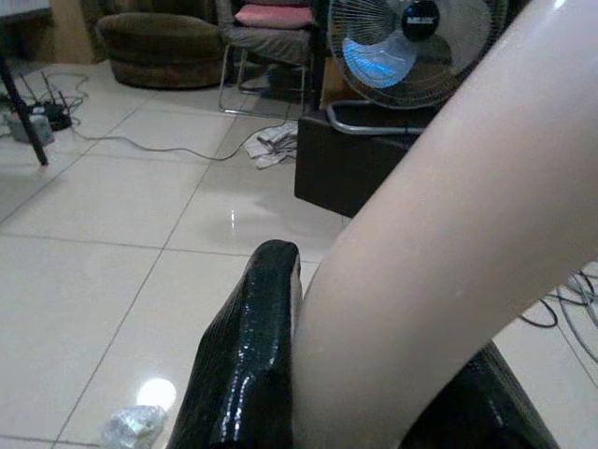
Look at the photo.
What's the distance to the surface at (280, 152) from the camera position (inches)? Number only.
56.4
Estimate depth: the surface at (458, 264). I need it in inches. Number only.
2.9
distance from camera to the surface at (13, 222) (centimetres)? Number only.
107.2
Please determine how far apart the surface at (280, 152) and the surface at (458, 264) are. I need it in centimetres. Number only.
138.9
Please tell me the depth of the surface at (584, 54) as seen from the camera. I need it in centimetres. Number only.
6.1
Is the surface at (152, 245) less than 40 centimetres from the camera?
Nope
